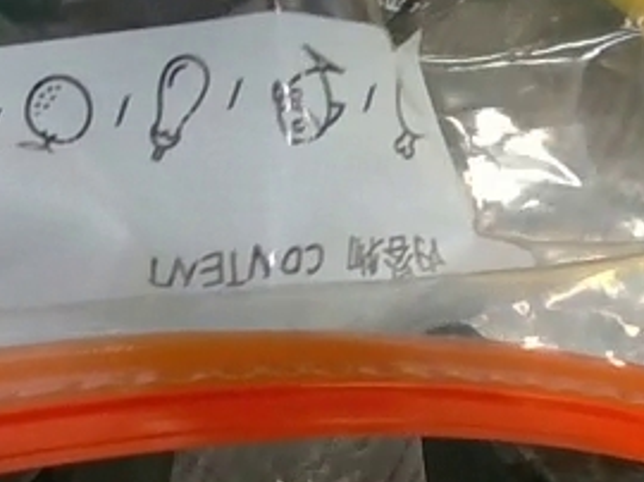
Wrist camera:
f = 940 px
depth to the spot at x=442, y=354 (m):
0.101
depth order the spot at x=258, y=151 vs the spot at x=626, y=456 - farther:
spot at x=258, y=151
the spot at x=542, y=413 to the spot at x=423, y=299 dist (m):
0.031
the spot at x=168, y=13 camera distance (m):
0.119
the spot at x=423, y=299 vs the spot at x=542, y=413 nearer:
spot at x=542, y=413
